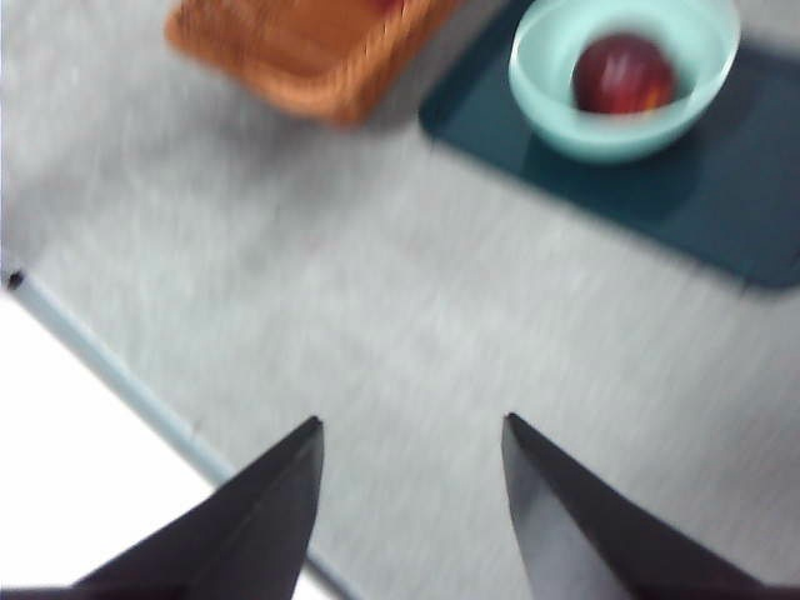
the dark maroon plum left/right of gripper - Right
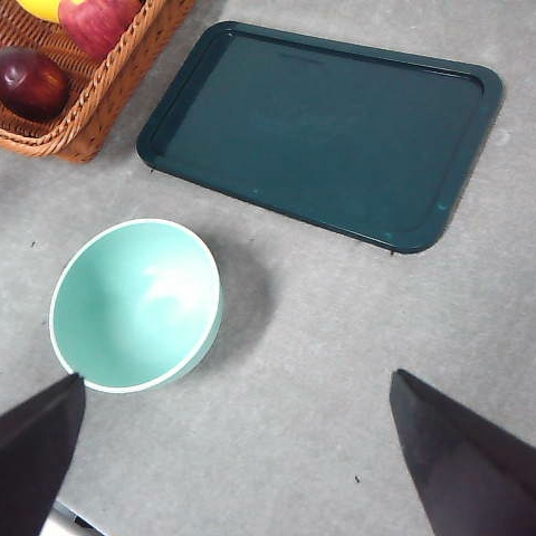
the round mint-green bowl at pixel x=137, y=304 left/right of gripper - Left
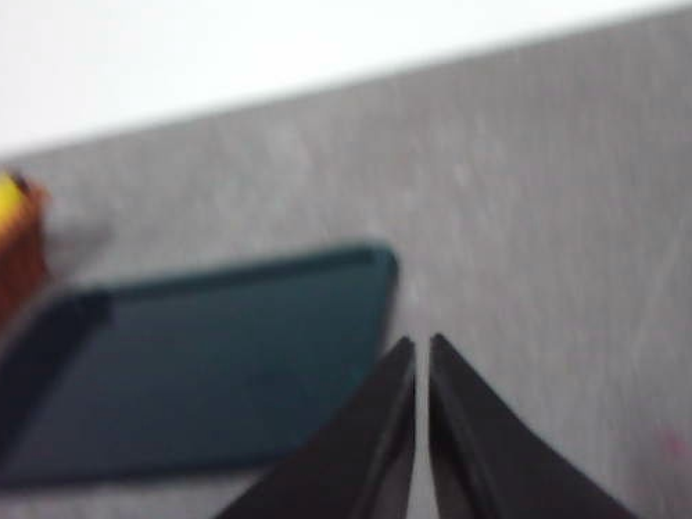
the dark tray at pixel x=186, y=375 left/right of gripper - Left
